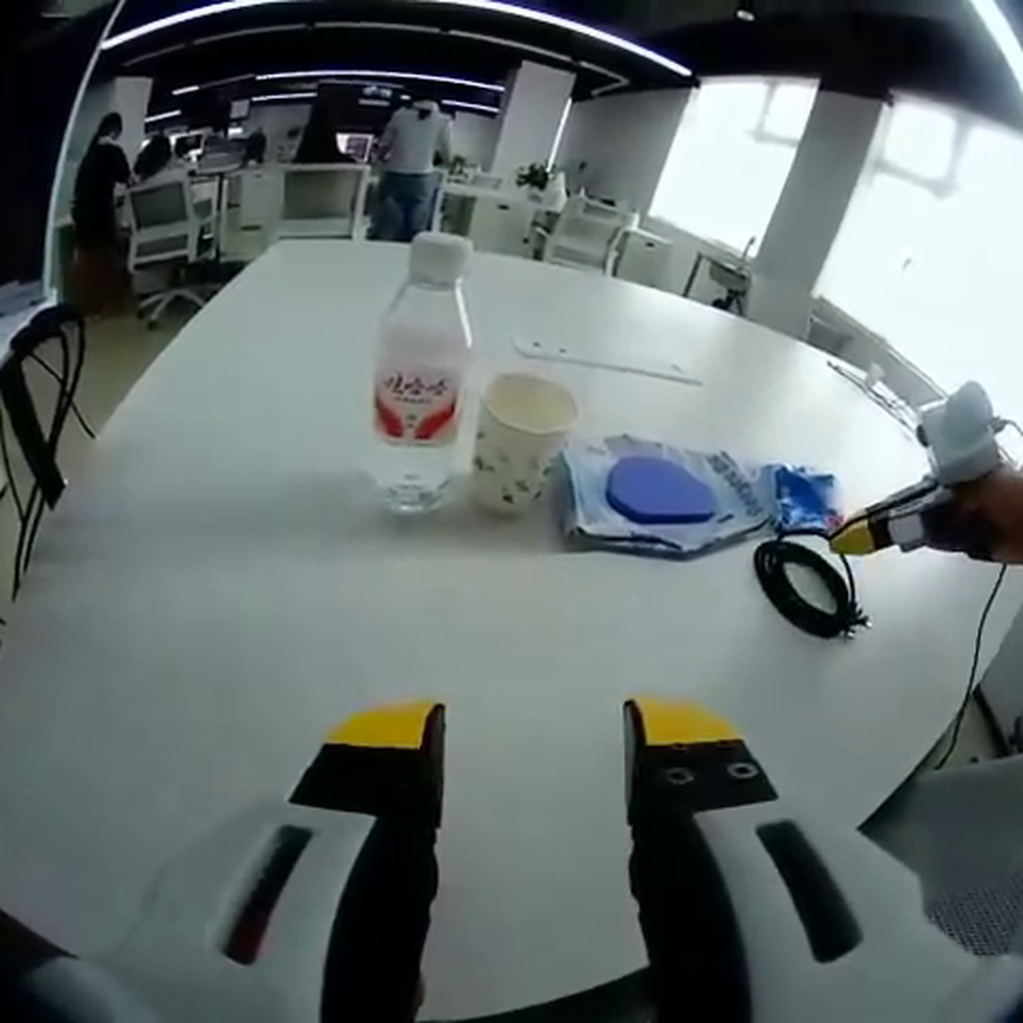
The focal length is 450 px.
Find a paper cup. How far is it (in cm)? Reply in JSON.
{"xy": [523, 437], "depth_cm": 26.2}
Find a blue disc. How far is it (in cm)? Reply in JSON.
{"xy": [661, 493], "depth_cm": 36.3}
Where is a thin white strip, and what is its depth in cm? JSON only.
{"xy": [608, 356], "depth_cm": 59.6}
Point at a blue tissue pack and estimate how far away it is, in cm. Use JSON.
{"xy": [804, 495], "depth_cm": 41.5}
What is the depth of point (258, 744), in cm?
15.9
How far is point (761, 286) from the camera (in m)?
1.367
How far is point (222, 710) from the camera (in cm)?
16.3
